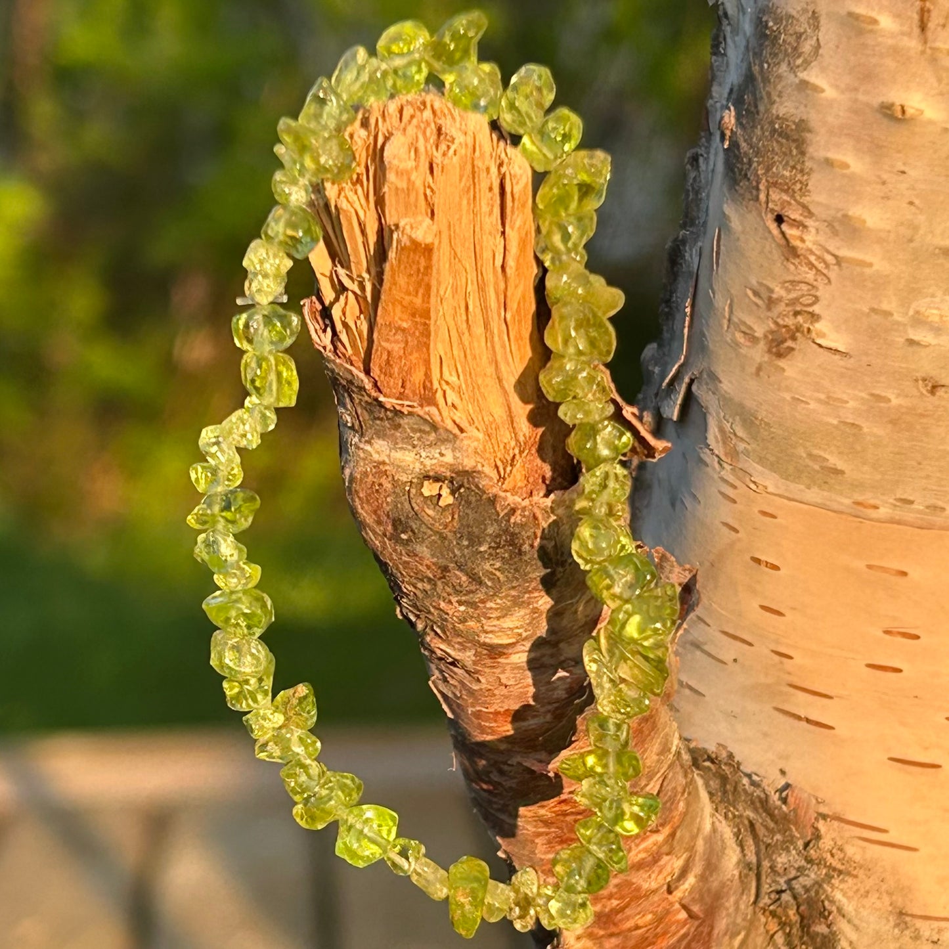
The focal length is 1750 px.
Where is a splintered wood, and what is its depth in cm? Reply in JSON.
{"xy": [439, 280], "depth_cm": 14.0}
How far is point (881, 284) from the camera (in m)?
0.15
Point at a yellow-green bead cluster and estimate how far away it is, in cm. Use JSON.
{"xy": [560, 383], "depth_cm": 14.4}
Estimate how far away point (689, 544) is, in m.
0.17
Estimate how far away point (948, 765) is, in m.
0.16
